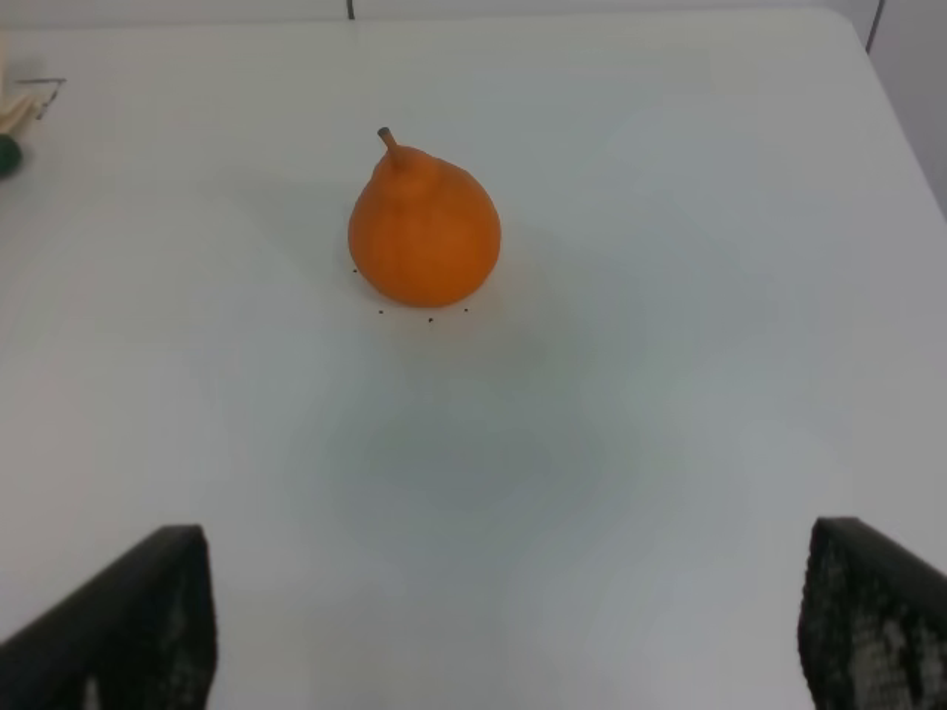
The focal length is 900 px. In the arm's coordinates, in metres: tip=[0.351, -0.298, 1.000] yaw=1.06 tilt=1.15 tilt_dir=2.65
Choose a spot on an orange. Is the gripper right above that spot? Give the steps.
Orange: pixel (425, 228)
Going straight down, the gripper lands: below the picture
Error right in the picture ≈ -0.026 m
Error up in the picture ≈ 0.295 m
Picture right, in the arm's axes = (cos(yaw), sin(yaw)) = (cos(1.06), sin(1.06)) = (0.489, 0.872)
Picture up, in the arm's axes = (-sin(yaw), cos(yaw)) = (-0.872, 0.489)
Move = error right × picture right + error up × picture up = -0.026 × (0.489, 0.872) + 0.295 × (-0.872, 0.489) = (-0.270, 0.122) m
New position = tip + move = (0.351, -0.298) + (-0.270, 0.122) = (0.081, -0.176) m
Distance to move = √((-0.270)² + 0.122²) = 0.296 m
Lined up (within 0.02 m)? 0.296 ≥ 0.02, so no
